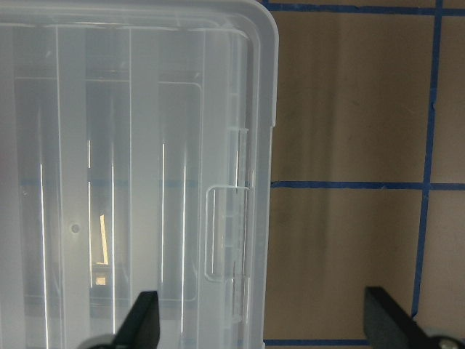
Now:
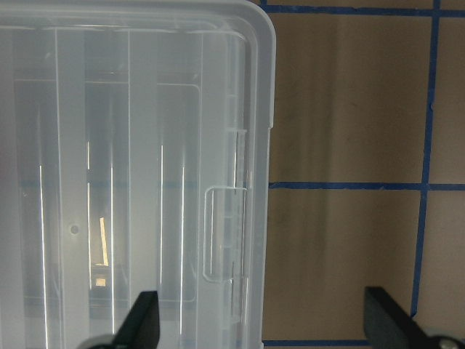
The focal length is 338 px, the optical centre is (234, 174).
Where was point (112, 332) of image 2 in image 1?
[112, 332]
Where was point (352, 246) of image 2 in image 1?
[353, 246]
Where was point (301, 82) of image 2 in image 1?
[303, 81]
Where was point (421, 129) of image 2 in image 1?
[423, 129]
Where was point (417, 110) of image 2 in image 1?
[419, 109]
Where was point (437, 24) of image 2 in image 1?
[440, 23]
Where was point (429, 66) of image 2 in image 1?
[431, 65]
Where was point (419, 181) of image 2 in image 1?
[421, 180]
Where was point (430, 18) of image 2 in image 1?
[432, 17]
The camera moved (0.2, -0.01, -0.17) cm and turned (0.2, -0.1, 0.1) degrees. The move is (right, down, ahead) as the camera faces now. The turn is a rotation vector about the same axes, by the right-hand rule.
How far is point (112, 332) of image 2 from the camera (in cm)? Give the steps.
Same point in image 1: (112, 332)
Lens distortion: small
Corrected for the turn = (112, 332) rotated by (-0.2, 0.1, -0.1) degrees = (113, 334)
Parallax in y = 334 - 332 = 2 px, too small to triangulate
Depth ~ 39.1 cm
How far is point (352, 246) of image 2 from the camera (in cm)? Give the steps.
Same point in image 1: (353, 246)
Lens distortion: small
Corrected for the turn = (353, 246) rotated by (-0.2, 0.1, -0.1) degrees = (354, 247)
Parallax in x = 354 - 352 = 2 px, too small to triangulate
Depth ~ 49.0 cm
